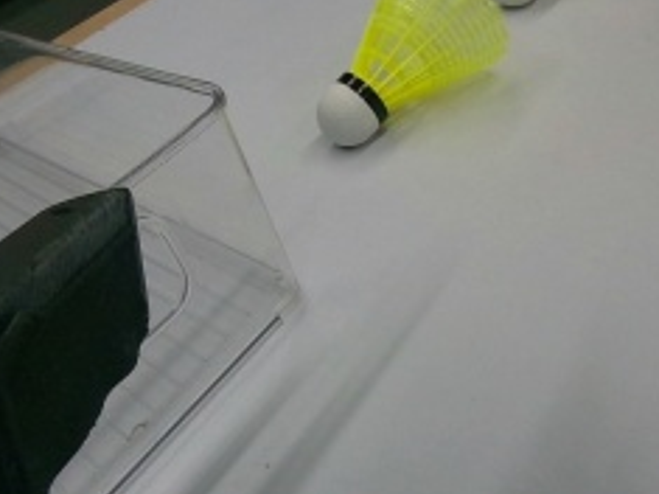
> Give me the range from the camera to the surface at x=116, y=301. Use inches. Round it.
about 3 inches
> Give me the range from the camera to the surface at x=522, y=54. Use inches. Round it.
about 11 inches
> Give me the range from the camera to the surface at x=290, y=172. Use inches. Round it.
about 10 inches
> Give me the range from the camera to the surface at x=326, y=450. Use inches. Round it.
about 7 inches
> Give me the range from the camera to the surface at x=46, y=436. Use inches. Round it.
about 3 inches
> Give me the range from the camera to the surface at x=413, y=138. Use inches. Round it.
about 10 inches
